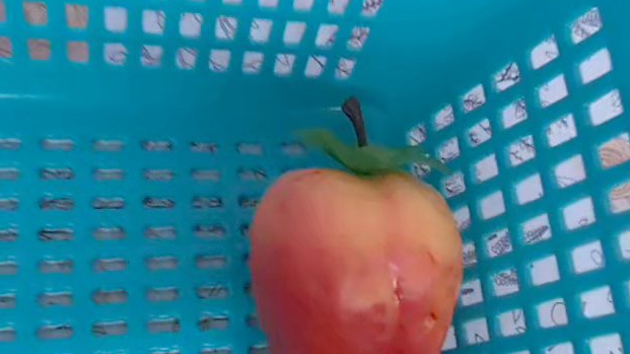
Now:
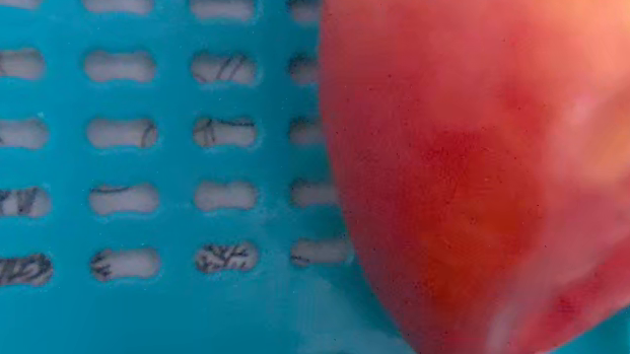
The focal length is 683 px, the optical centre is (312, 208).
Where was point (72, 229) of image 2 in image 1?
out of view
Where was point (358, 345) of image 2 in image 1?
out of view
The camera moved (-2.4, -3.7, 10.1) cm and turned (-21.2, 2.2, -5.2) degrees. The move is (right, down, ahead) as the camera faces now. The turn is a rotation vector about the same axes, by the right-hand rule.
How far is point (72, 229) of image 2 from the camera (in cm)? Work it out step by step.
Same point in image 1: out of view, so can't triangulate
Estimated depth ≈ 9.9 cm
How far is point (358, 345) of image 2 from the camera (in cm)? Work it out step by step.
Same point in image 1: out of view, so can't triangulate
Estimated depth ≈ 11.4 cm
